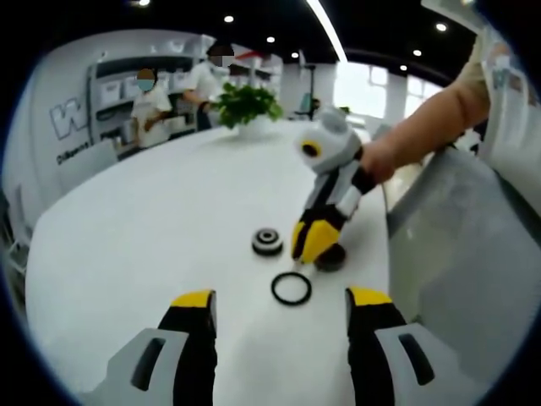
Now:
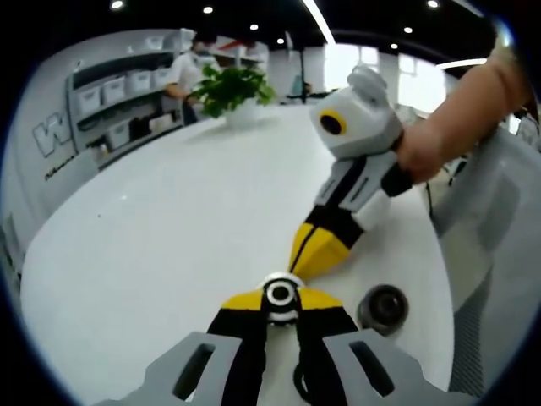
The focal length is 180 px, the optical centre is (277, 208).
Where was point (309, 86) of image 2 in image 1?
[318, 102]
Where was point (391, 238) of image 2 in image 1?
[347, 223]
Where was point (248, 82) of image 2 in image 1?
[260, 101]
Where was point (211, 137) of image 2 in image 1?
[225, 145]
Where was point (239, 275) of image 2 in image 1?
[245, 231]
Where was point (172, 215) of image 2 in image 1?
[199, 198]
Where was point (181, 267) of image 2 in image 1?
[207, 226]
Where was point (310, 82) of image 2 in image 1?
[319, 98]
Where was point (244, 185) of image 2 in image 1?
[252, 184]
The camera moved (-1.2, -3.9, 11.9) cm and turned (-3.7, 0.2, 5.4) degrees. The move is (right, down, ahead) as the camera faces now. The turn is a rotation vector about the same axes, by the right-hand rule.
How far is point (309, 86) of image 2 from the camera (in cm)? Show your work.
Same point in image 1: (318, 102)
Lens distortion: too large to triangulate
Estimated depth ≈ 384.9 cm
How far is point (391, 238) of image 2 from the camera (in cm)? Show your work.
Same point in image 1: (347, 223)
Lens distortion: too large to triangulate
Estimated depth ≈ 17.7 cm
